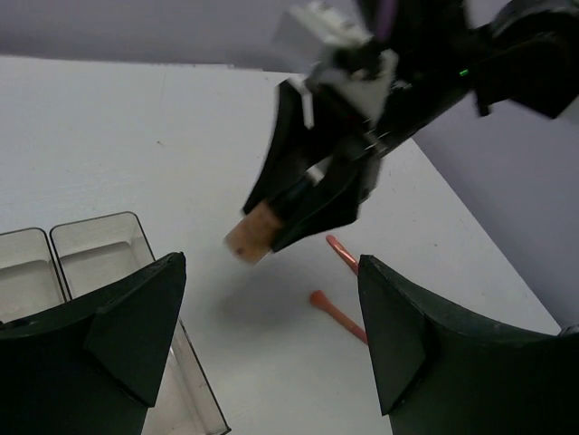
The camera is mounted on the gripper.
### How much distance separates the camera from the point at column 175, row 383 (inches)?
Close to 13.6 in.

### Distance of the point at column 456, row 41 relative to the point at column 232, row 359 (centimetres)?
It's about 35.1 cm.

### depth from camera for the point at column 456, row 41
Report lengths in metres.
Its depth is about 0.240 m.

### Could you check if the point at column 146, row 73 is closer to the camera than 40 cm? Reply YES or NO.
NO

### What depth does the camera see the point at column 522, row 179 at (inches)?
The depth is 28.3 in.

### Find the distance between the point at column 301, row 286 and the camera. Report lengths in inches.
Depth: 18.5 in.

